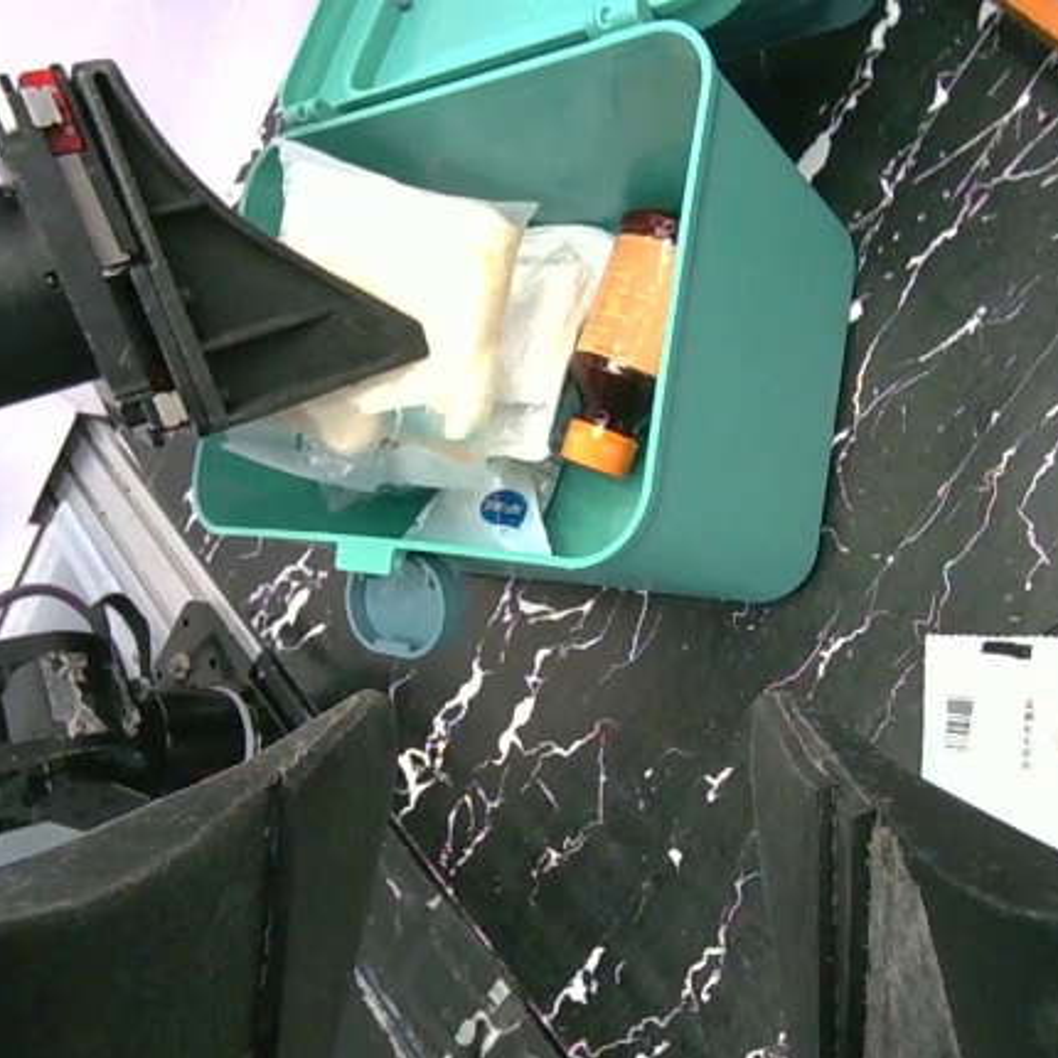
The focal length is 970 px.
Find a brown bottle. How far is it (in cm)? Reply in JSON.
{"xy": [626, 330], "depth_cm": 36.3}
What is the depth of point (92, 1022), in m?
0.060
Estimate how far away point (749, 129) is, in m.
0.282
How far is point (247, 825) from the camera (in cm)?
8.9
